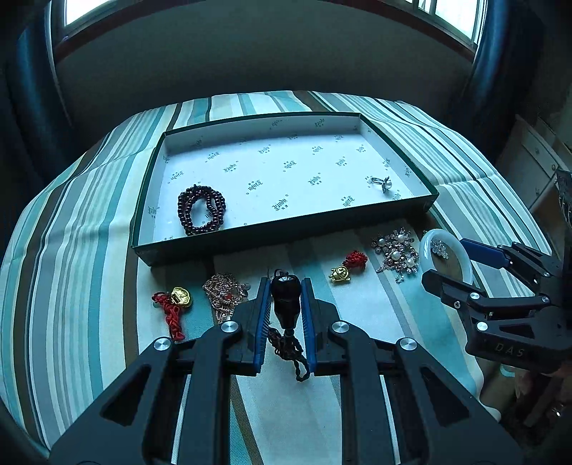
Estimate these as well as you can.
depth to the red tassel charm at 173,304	15.8 cm
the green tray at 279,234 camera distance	19.4 cm
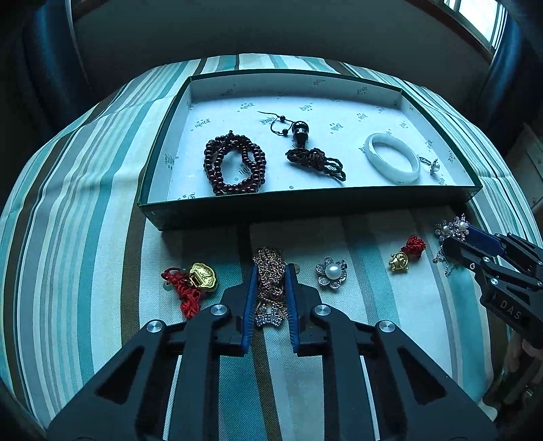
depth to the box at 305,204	13.1 cm
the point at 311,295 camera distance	9.0 cm
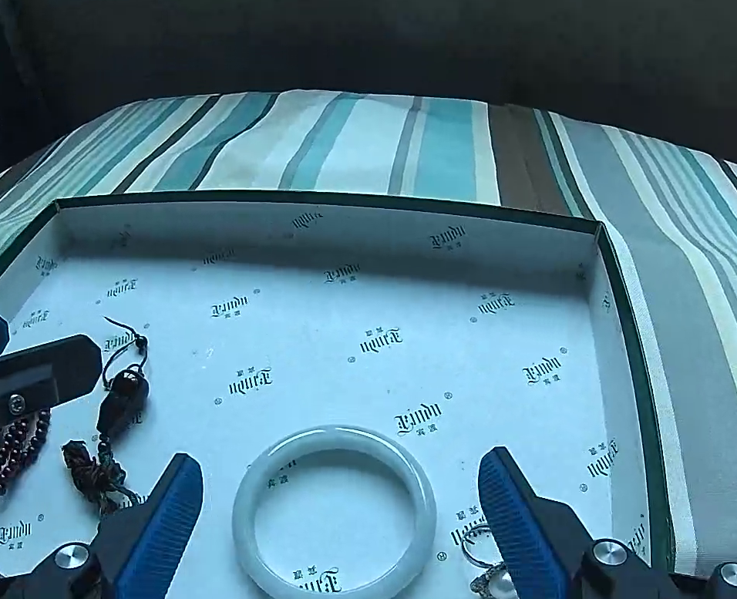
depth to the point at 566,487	15.5 cm
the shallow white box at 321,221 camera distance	24.3 cm
